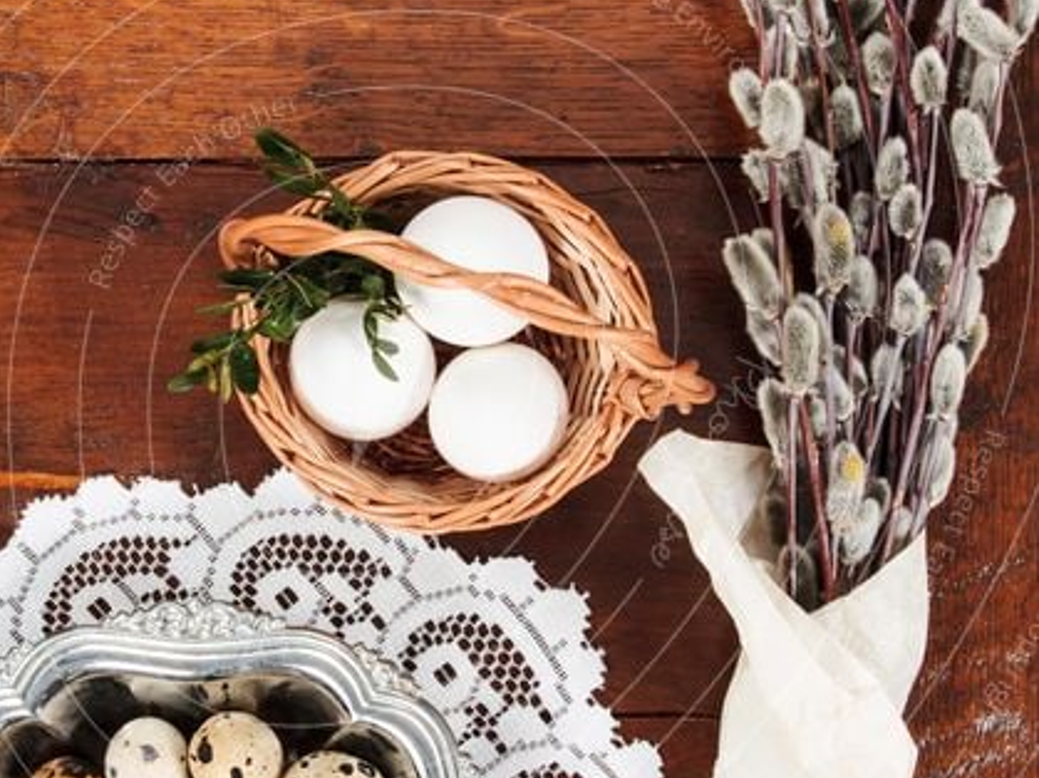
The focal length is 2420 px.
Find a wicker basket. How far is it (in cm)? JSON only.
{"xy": [559, 325], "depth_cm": 72.5}
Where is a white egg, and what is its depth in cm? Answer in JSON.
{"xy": [482, 253], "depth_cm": 75.6}
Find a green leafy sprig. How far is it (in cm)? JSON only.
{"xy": [291, 286], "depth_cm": 75.3}
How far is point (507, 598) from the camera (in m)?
0.82
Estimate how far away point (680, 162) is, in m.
0.84
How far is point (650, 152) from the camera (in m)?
0.84
